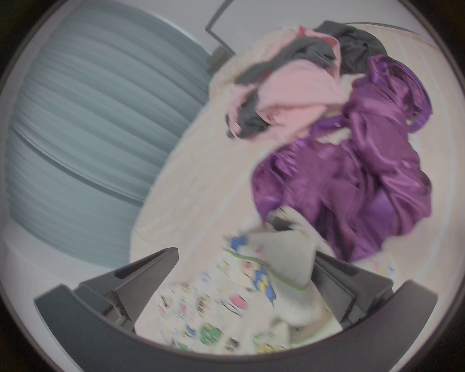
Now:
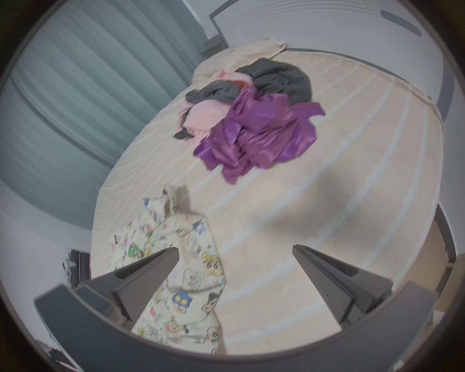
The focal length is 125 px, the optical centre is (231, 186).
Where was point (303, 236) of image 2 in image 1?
out of view
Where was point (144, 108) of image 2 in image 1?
[164, 137]
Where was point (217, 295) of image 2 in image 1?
out of view
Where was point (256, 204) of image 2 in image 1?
out of view
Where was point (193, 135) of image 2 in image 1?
[273, 123]
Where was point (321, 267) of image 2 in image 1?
on the gripper
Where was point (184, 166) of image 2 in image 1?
hidden
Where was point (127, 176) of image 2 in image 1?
[163, 212]
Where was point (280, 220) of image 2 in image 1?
out of view
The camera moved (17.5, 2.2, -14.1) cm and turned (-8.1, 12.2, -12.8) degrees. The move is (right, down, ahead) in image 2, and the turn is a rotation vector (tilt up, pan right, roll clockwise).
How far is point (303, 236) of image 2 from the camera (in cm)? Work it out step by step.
In image 1: out of view, so can't triangulate
Depth ~ 16.2 cm
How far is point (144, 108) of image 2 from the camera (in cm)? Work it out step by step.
In image 1: (164, 137)
Lens distortion: too large to triangulate
Depth ~ 100.1 cm
